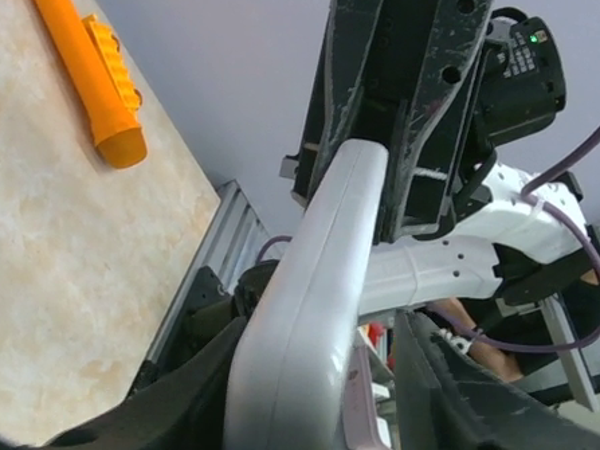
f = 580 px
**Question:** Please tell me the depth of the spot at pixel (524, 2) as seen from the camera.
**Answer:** 71.7cm

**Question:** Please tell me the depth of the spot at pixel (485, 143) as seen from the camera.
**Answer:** 34.7cm

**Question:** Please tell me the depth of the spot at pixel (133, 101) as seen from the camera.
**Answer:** 65.1cm

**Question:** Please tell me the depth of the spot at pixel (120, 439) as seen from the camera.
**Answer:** 7.3cm

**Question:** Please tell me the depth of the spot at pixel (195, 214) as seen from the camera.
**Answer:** 75.2cm

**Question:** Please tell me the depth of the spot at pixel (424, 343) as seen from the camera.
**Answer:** 12.7cm

